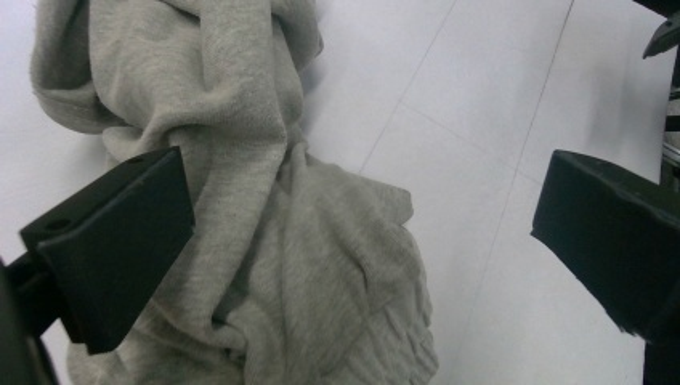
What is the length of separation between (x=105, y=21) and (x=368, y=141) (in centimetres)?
14.2

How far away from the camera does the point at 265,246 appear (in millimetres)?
114

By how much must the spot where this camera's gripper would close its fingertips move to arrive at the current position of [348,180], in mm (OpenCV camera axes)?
(-1, 0, 30)

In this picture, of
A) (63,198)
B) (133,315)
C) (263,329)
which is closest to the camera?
(133,315)

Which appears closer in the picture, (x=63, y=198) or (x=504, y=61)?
(x=63, y=198)

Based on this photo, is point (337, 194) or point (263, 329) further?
point (337, 194)

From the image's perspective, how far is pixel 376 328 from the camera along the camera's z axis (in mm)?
114

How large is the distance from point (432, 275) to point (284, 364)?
0.378 ft

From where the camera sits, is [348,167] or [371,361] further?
[348,167]

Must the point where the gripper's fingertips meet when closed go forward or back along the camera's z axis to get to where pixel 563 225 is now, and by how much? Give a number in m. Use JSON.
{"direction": "back", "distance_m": 0.025}

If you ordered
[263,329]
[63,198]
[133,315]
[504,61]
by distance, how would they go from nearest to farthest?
[133,315] → [263,329] → [63,198] → [504,61]

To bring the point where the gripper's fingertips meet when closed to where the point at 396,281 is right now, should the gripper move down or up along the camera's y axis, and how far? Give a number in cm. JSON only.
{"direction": "down", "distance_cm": 3.3}

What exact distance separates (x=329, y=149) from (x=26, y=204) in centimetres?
15.5

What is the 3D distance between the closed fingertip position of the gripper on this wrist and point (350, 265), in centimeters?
3.0

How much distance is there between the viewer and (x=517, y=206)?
226 mm

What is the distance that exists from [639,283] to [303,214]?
8.9 centimetres

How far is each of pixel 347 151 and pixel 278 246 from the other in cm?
10.7

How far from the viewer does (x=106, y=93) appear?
12.2 cm

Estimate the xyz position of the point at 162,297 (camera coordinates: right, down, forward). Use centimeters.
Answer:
(-4.9, 2.9, 9.6)

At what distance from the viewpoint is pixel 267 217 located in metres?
0.116

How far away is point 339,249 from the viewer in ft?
0.386

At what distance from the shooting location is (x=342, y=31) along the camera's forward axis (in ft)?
0.807

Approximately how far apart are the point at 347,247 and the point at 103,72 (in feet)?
0.342

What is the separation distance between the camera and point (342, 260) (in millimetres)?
117

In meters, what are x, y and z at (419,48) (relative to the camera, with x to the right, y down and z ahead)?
(0.058, -0.106, 0.256)

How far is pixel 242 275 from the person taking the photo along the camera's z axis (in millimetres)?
109

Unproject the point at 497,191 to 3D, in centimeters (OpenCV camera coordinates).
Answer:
(10.3, -0.1, 22.6)
